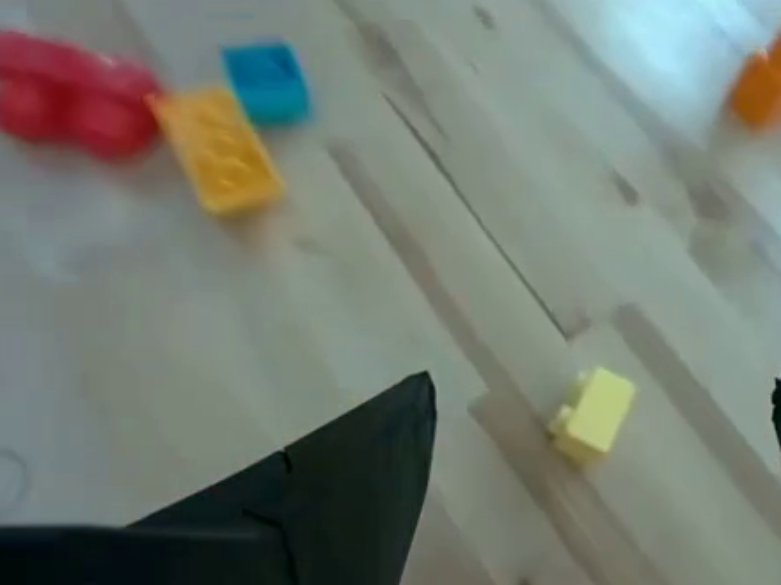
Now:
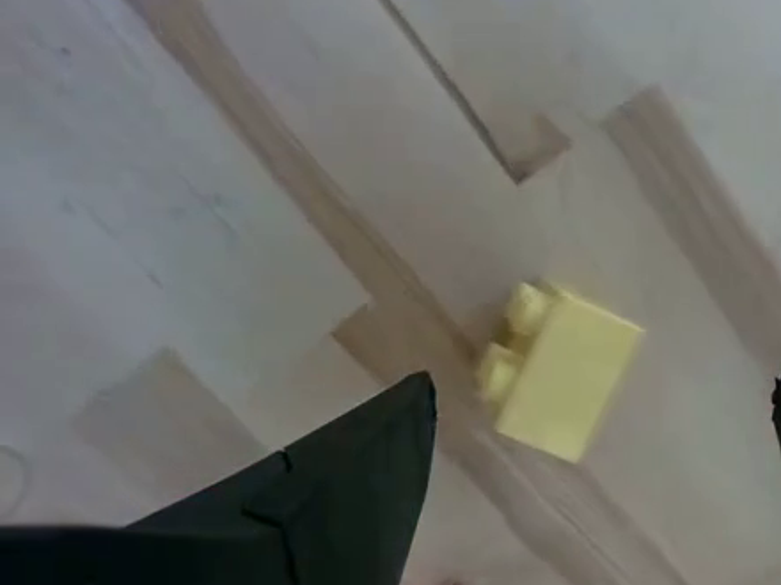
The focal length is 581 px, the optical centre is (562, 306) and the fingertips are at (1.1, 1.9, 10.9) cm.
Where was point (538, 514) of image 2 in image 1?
[581, 537]
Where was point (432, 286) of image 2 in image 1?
[524, 390]
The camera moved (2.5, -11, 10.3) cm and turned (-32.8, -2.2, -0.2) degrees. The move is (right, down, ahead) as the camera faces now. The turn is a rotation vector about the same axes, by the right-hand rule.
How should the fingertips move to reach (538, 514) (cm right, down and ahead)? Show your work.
Same point in image 1: (581, 537)
Lens distortion: small
With the camera's turn undone = (581, 537) rotated by (32.8, 2.2, 0.2) degrees = (602, 192)
Disparity in y = 192 - 514 = -322 px
Pixels from centre = 192 - 306 = -114 px
Depth = (focal length * move down - pixels from centre * move ahead) / disparity = (581 * (-11) - (-114) * 10.3) / (-322) = (-6391 - (-1174.2)) / (-322) = -5216.8 / (-322) = 16.2 cm
Right of the camera = (x - centre x) * depth / focal length = (538 - 562) * 16.2 / 581 = -0.7 cm
Down from the camera = (y - centre y) * depth / focal length = (514 - 306) * 16.2 / 581 = 5.8 cm
Offset = (right, down, depth) - fingertips = (-0.7, 5.8, 16.2) - (1.1, 1.9, 10.9) = (-1.8, 3.9, 5.3) cm
Between the fingers? no
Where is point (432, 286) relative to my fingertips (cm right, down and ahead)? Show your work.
Same point in image 1: (524, 390)
Lens distortion: small
With the camera's turn undone = (524, 390) rotated by (32.8, 2.2, 0.2) degrees = (545, 40)
Disparity in y = 40 - 286 = -246 px
Pixels from centre = 40 - 306 = -266 px
Depth = (focal length * move down - pixels from centre * move ahead) / disparity = (581 * (-11) - (-266) * 10.3) / (-246) = (-6391 - (-2739.8)) / (-246) = -3651.2 / (-246) = 14.8 cm
Right of the camera = (x - centre x) * depth / focal length = (432 - 562) * 14.8 / 581 = -3.3 cm
Down from the camera = (y - centre y) * depth / focal length = (286 - 306) * 14.8 / 581 = -0.5 cm
Offset = (right, down, depth) - fingertips = (-3.3, -0.5, 14.8) - (1.1, 1.9, 10.9) = (-4.4, -2.4, 3.9) cm
Between the fingers? no
